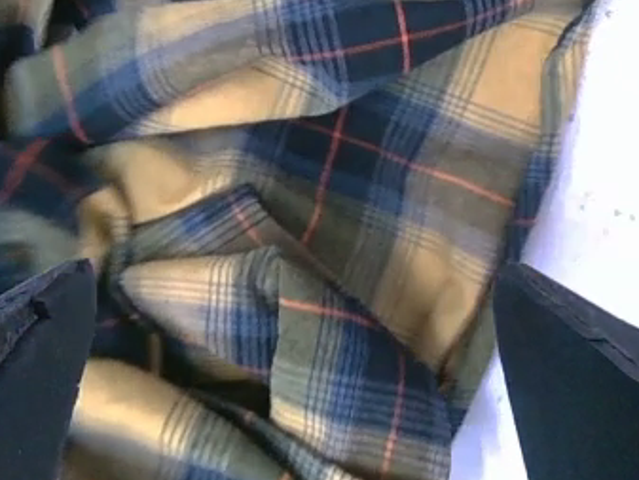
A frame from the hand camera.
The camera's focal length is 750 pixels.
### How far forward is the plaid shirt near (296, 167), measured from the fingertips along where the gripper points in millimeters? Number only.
133

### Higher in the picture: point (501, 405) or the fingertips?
the fingertips

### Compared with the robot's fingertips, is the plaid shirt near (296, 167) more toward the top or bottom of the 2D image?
top

